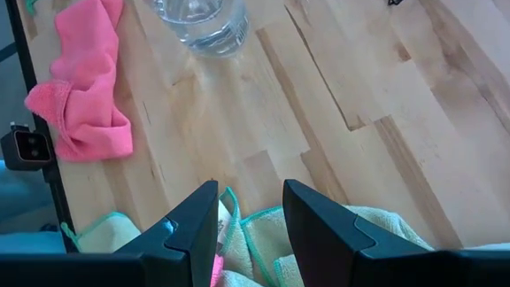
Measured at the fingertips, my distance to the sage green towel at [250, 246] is 222 millimetres.
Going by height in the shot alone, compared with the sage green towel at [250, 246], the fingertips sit higher.
